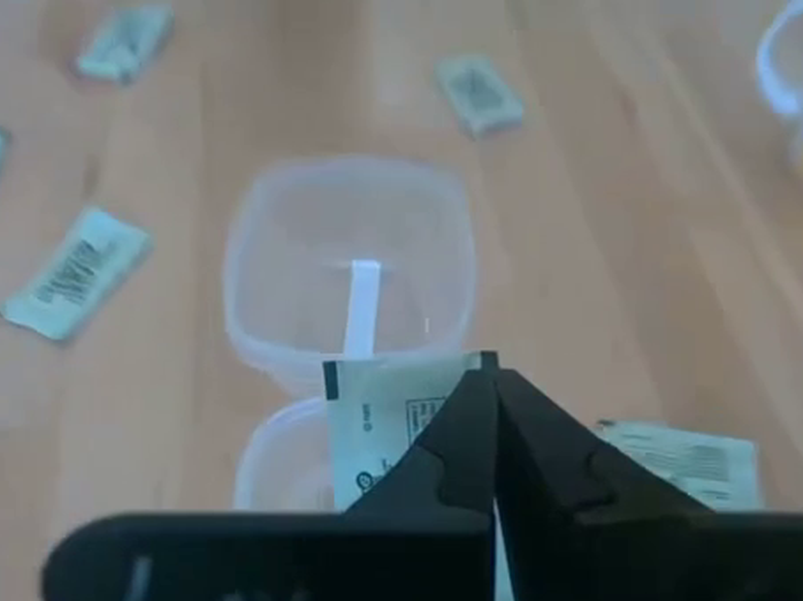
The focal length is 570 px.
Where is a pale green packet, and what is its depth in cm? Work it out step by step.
Pixel: (105, 246)
Edges: (28, 328), (123, 223)
Size in pixels = √((123 − 28)² + (328 − 223)²) = 142 px
Real size ≈ 6.2 cm
Distance from the camera = focal length × real size ÷ size in pixels = 570 × 6.2 ÷ 142 = 24.9 cm
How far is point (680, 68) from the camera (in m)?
0.366
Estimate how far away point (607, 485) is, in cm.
6.4
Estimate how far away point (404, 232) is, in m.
0.269
